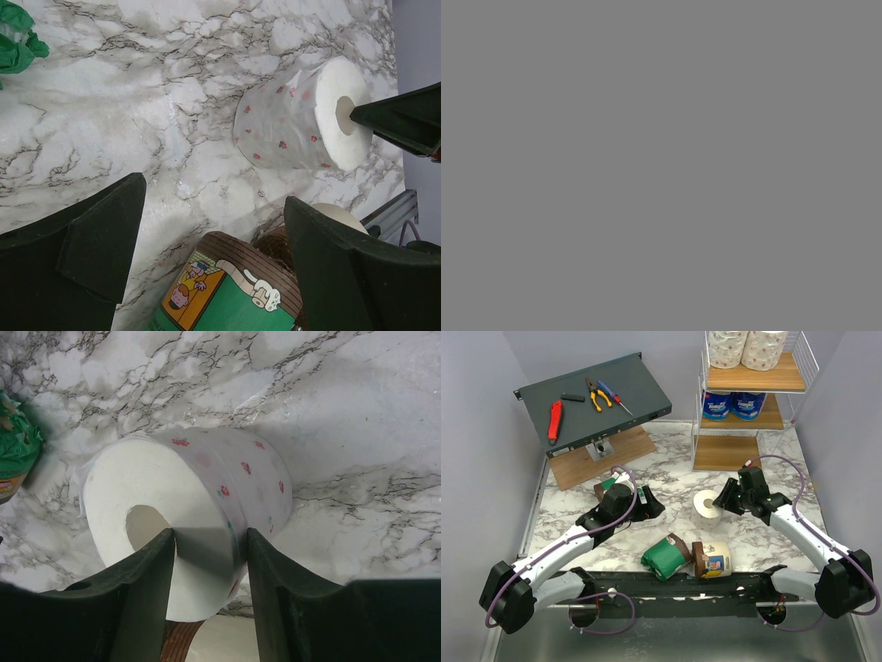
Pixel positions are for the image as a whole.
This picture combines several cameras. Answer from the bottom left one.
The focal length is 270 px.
(1) In the actual world, the roll at (200, 479) is how far from pixel (298, 410)? In inches, please.
Solution: 4.7 inches.
(2) I want to know how far pixel (245, 481) is from the camera. In inches, please.
Solution: 6.3 inches.
(3) Report the depth difference of pixel (23, 511) with respect to the roll at (200, 479). In inches, please.
Solution: 12.7 inches.
(4) Tell me the distance between the camera and pixel (173, 418). In inches, please.
Solution: 10.3 inches.
(5) Checking: how far is pixel (124, 466) from my camera right now? In inches, please.
Solution: 5.8 inches.
(6) What distance is pixel (104, 405) from the camera at? In inches, please.
Solution: 11.7 inches.
(7) Camera-wise, pixel (298, 410) or pixel (255, 489), which is closer?
Solution: Pixel (255, 489).
